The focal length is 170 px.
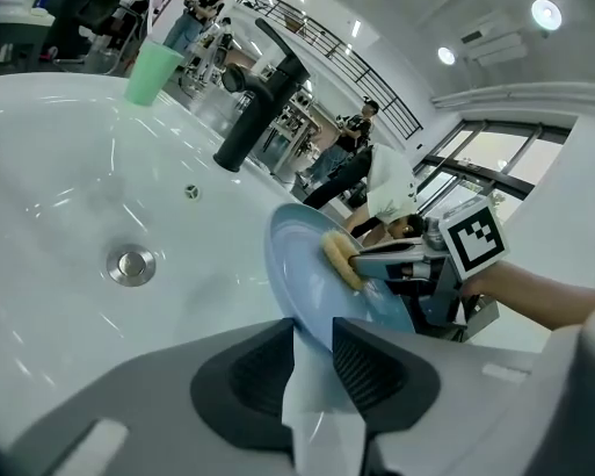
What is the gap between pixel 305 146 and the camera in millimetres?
3385

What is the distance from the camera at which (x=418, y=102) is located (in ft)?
12.123

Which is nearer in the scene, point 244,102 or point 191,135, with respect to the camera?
point 191,135

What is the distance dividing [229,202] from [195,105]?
2671mm

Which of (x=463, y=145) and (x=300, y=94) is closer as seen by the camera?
(x=463, y=145)

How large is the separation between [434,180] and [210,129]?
462.9 centimetres

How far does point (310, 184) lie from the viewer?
2.468m

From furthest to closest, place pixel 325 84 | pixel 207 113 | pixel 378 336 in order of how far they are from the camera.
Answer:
pixel 325 84 > pixel 207 113 > pixel 378 336

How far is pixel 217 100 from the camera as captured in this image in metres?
2.540

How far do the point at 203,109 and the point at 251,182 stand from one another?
258.9 cm

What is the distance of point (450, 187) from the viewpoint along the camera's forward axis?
2.776m

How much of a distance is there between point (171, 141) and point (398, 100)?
6.020 m

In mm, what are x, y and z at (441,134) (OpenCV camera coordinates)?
(3991, -2960, 3565)

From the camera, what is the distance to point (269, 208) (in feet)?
0.849

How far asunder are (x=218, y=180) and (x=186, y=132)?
0.112 m

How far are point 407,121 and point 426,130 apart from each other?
0.625 metres

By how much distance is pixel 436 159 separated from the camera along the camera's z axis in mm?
3440

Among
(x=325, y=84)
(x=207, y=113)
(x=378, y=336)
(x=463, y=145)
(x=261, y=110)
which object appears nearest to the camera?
(x=378, y=336)

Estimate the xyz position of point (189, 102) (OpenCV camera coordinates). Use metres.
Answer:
(-1.419, -1.725, 1.746)

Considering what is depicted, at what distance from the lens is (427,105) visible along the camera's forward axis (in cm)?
367.0

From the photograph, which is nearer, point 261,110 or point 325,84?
point 261,110

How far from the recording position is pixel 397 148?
14.674 feet

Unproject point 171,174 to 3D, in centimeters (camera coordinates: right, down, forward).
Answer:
(-14.2, -7.0, 16.9)
